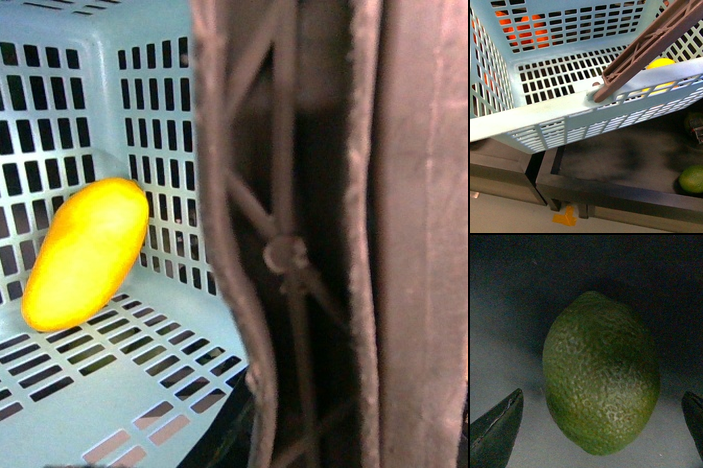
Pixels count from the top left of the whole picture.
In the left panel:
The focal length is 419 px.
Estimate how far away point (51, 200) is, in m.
0.294
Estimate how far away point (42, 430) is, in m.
0.223
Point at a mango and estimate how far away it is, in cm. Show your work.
Position in the image: (85, 251)
Edges: (38, 330), (131, 180)
Size in pixels = sqrt((131 - 38)^2 + (330 - 180)^2) = 176 px
True size: about 12.0 cm
Distance = focal length * true size / size in pixels = 419 * 12.0 / 176 = 28.6 cm
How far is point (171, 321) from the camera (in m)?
0.310
